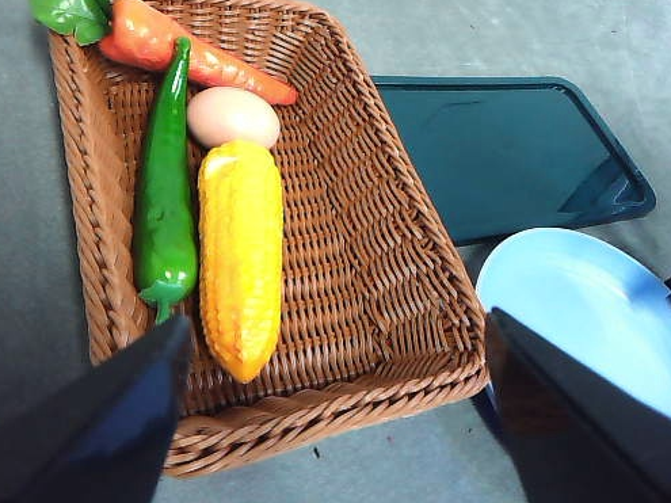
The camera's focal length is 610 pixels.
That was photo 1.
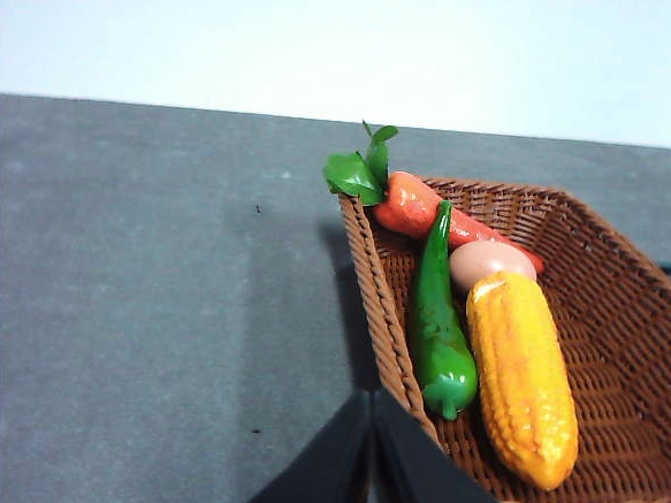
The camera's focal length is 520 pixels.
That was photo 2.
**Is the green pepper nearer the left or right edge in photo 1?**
left

